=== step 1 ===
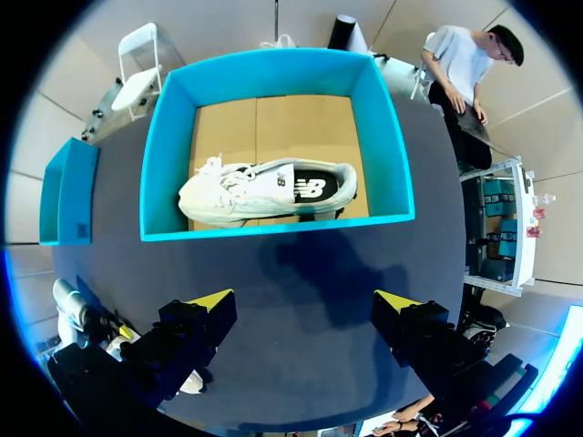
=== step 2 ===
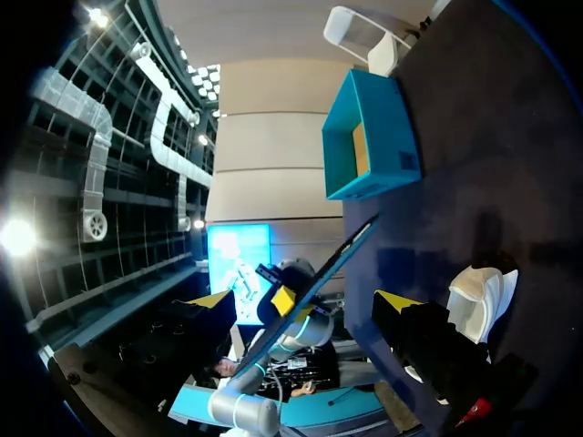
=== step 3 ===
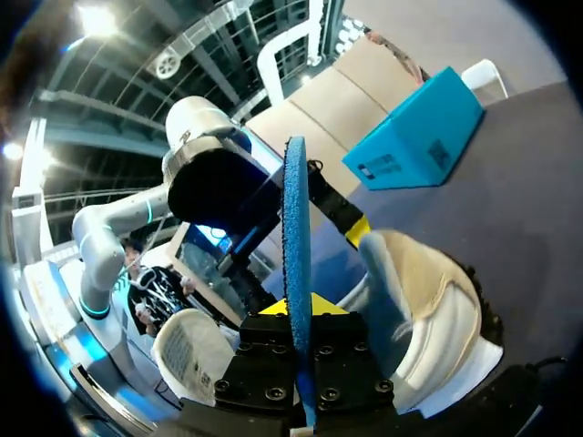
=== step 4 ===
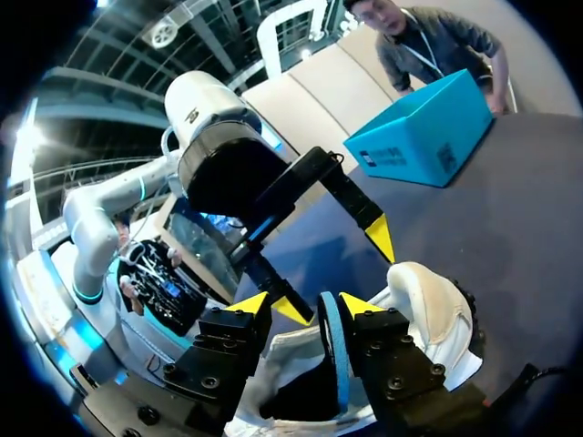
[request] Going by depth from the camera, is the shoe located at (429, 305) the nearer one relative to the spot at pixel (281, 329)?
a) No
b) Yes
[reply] b) Yes
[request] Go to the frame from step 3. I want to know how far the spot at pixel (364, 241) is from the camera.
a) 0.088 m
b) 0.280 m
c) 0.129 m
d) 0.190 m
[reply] a) 0.088 m
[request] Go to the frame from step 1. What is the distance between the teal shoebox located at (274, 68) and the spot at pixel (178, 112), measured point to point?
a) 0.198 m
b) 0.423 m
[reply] a) 0.198 m
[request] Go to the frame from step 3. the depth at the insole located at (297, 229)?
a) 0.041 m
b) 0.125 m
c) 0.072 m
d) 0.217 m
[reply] c) 0.072 m
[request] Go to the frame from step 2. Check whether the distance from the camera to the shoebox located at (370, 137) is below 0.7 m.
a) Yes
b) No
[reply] a) Yes
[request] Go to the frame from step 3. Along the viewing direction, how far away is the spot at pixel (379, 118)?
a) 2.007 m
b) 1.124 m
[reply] a) 2.007 m
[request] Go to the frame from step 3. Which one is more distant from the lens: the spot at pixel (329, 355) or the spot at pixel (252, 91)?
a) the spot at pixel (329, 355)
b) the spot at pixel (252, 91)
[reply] b) the spot at pixel (252, 91)
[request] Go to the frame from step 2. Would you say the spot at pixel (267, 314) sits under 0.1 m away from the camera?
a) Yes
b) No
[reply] b) No
